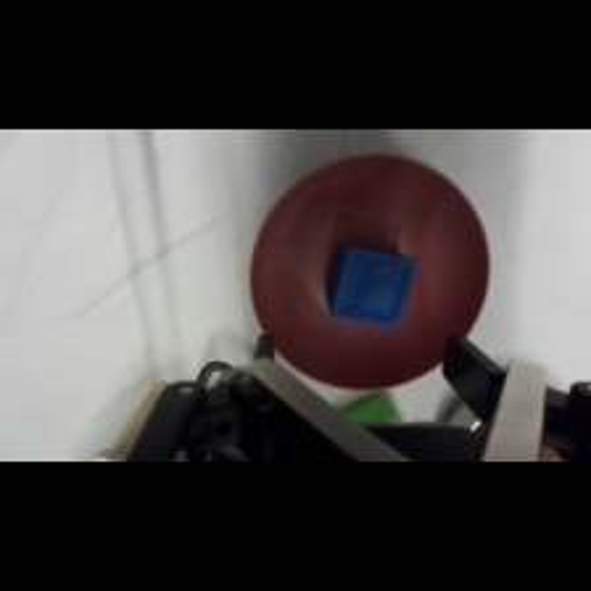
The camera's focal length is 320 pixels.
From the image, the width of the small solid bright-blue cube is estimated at 5.9 cm.
